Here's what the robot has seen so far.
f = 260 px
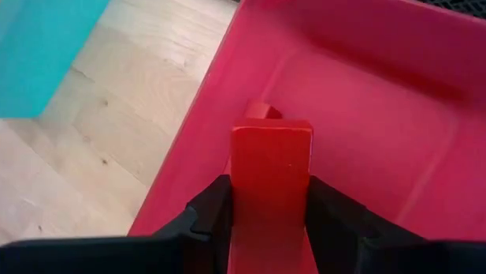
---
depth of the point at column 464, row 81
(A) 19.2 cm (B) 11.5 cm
B

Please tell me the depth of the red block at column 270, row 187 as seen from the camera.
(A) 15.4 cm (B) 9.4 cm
B

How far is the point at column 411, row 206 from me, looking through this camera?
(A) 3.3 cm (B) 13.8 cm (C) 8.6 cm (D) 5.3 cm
B

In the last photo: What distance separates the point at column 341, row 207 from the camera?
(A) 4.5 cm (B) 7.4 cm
B

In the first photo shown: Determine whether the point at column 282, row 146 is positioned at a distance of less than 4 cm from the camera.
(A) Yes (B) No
B

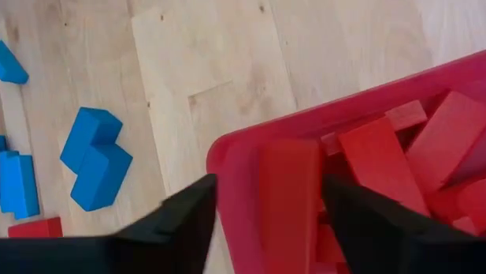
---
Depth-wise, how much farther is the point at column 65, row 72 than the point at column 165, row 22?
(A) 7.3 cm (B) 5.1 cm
B

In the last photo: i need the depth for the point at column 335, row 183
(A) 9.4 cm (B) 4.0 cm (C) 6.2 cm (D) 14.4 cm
A

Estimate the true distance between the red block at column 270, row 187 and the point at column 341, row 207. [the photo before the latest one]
2.7 cm

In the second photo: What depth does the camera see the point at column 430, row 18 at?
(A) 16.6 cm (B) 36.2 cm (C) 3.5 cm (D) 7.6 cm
A

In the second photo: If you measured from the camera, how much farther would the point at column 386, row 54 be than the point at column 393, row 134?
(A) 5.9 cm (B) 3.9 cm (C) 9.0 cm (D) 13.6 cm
B

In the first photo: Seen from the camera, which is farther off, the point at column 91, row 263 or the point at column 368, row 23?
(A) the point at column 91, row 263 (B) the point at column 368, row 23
B

